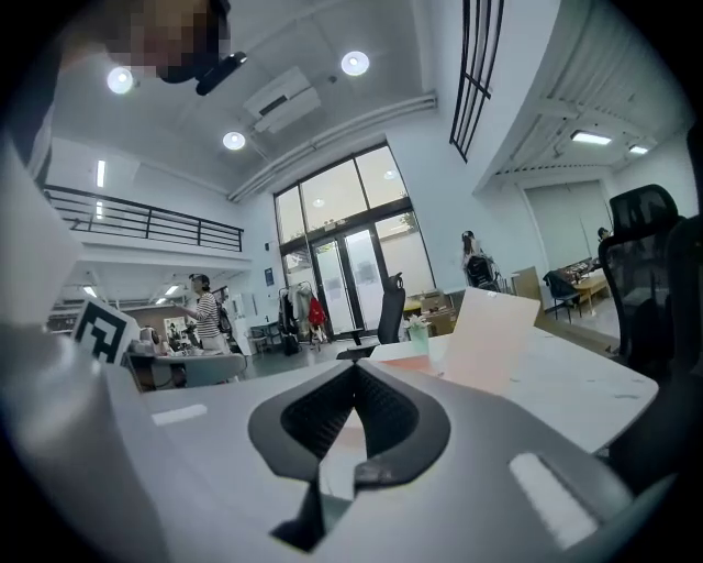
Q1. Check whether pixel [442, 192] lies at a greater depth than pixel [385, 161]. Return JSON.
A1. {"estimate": false}

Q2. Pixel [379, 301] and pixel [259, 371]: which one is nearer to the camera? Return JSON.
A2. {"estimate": "pixel [259, 371]"}

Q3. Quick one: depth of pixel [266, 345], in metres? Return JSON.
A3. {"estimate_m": 3.61}

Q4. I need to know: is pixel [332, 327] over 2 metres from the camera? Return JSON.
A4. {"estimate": true}

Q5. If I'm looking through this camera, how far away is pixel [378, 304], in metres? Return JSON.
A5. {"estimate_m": 3.37}

